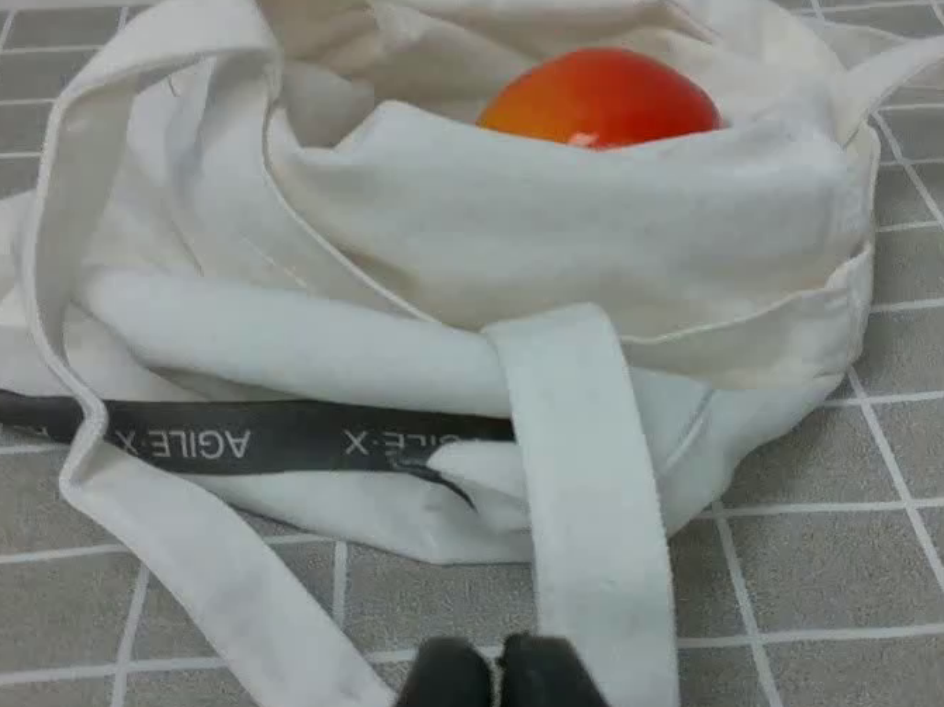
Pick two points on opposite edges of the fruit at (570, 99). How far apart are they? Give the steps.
Real size ≈ 5.8 cm
Edges: (495, 99), (709, 99)
Apparent size = 709 - 495 = 214 px
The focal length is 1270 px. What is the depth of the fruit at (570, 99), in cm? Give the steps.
Depth = focal length × real size / apparent size = 1270 × 5.8 / 214 = 34.4 cm
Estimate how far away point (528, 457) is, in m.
0.232
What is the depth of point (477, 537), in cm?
29.7
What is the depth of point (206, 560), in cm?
28.4
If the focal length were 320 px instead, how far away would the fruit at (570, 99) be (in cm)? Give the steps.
Depth = focal length × real size / apparent size = 320 × 5.8 / 214 = 8.7 cm
